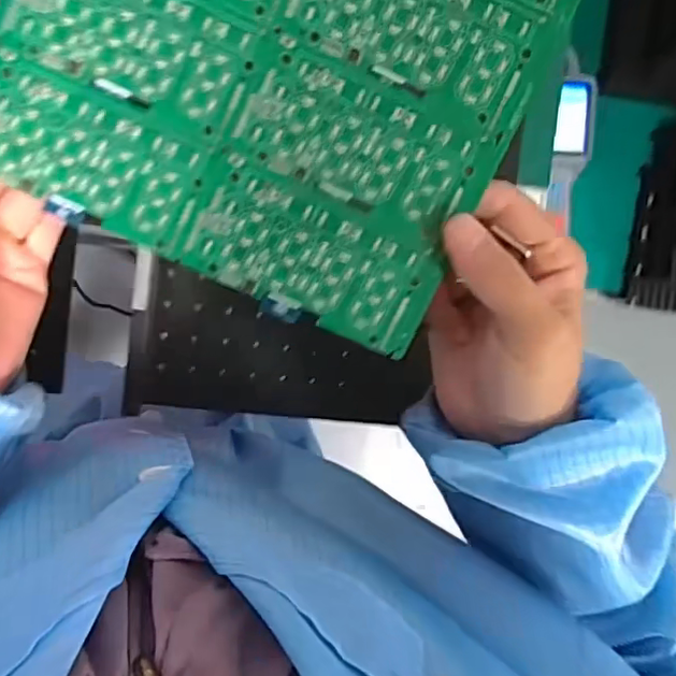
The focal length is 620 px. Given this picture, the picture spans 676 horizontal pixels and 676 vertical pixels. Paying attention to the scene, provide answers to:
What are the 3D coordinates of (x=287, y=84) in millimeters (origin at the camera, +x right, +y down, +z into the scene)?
(-22, -99, 242)

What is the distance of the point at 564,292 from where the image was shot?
0.278 meters

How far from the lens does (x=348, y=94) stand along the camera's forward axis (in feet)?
0.812

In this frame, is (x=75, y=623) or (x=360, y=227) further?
(x=360, y=227)

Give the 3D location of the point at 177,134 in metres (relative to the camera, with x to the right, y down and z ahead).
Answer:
(-0.065, -0.080, 0.237)

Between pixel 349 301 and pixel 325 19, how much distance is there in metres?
0.110

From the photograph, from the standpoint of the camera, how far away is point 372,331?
0.872 feet

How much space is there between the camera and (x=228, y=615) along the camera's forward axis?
0.217 m

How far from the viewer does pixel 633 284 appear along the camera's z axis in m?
0.705

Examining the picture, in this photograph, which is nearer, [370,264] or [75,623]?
[75,623]

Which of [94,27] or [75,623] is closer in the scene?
[75,623]

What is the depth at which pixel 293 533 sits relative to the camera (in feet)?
0.915

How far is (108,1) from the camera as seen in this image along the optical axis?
0.224m

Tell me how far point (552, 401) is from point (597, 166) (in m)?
0.563

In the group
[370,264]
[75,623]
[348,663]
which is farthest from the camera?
[370,264]

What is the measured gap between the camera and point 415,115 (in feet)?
0.833

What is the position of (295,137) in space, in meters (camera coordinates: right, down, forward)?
(-0.019, -0.080, 0.246)

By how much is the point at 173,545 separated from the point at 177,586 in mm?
17

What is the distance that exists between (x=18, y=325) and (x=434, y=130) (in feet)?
0.626

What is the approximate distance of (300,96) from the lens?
0.244m

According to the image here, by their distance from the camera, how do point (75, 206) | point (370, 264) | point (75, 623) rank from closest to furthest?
point (75, 623), point (75, 206), point (370, 264)

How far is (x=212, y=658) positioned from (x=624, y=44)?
0.717m

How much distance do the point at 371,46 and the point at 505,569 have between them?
0.255m
